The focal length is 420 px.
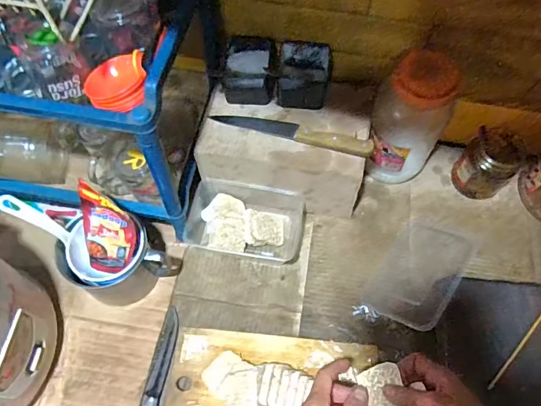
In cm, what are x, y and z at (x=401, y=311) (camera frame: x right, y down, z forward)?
(19.7, 16.2, 62.0)

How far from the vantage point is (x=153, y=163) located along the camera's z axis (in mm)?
502

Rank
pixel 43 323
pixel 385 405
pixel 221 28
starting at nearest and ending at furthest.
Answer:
pixel 385 405 → pixel 43 323 → pixel 221 28

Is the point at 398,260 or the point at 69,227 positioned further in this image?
the point at 398,260

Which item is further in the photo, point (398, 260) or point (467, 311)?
point (398, 260)

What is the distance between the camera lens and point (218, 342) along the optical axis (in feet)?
2.015

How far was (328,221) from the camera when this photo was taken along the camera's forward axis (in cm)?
71.7

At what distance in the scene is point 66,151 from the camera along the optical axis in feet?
2.190

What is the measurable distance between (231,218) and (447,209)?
382mm

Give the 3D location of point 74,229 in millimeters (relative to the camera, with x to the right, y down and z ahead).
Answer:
(-274, 37, 597)

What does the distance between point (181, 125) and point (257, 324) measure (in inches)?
13.50

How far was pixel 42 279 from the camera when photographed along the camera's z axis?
663 millimetres

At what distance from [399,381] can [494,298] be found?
22.7cm

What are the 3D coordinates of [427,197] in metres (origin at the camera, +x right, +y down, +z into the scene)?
(0.282, -0.010, 0.745)

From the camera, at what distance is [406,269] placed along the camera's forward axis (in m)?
0.679

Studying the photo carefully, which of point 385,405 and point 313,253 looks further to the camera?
point 313,253

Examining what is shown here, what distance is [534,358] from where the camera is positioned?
56.2 cm

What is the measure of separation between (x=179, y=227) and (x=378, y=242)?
12.78 inches

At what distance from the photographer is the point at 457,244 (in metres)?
0.688

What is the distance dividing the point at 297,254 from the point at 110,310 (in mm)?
300

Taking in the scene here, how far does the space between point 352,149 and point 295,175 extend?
0.300ft

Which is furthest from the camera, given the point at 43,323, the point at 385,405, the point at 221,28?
the point at 221,28

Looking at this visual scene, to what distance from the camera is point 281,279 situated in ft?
2.208
